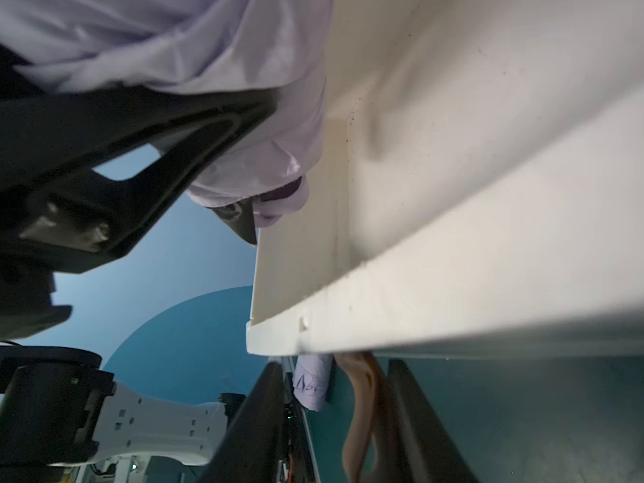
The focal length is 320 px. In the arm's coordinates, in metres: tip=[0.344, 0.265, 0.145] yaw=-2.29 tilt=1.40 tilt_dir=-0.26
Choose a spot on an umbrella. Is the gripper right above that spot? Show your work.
Umbrella: pixel (164, 5)
Where the gripper would land: (626, 411)
Offset right in the picture ≈ 0.062 m (as if seen from straight overhead; perspective puts the point's pixel left of the landing spot)
Offset up in the picture ≈ 0.049 m
Picture right, in the arm's axes = (cos(yaw), sin(yaw)) = (cos(-2.29), sin(-2.29)) = (-0.659, -0.752)
Picture up, in the arm's axes = (-sin(yaw), cos(yaw)) = (0.752, -0.659)
Move = offset right × picture right + offset up × picture up = 0.062 × (-0.659, -0.752) + 0.049 × (0.752, -0.659) = (-0.004, -0.079) m
Target = tip + move = (0.344, 0.265) + (-0.004, -0.079) = (0.340, 0.186) m
Distance to move = √((-0.004)² + (-0.079)²) = 0.079 m
Lined up (within 0.02 m)? 0.079 ≥ 0.02, so no
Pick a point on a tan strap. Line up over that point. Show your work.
Tan strap: pixel (364, 408)
Where the gripper would land: (626, 411)
Offset right in the picture ≈ 0.014 m (as if seen from straight overhead; perspective puts the point's pixel left of the landing spot)
Offset up in the picture ≈ -0.006 m
Picture right, in the arm's axes = (cos(yaw), sin(yaw)) = (cos(-2.29), sin(-2.29)) = (-0.659, -0.752)
Picture up, in the arm's axes = (-sin(yaw), cos(yaw)) = (0.752, -0.659)
Move = offset right × picture right + offset up × picture up = 0.014 × (-0.659, -0.752) + (-0.006) × (0.752, -0.659) = (-0.014, -0.007) m
Target = tip + move = (0.344, 0.265) + (-0.014, -0.007) = (0.330, 0.258) m
Distance to move = √((-0.014)² + (-0.007)²) = 0.016 m
Lined up already (within 0.02 m)? 0.016 < 0.02, so yes
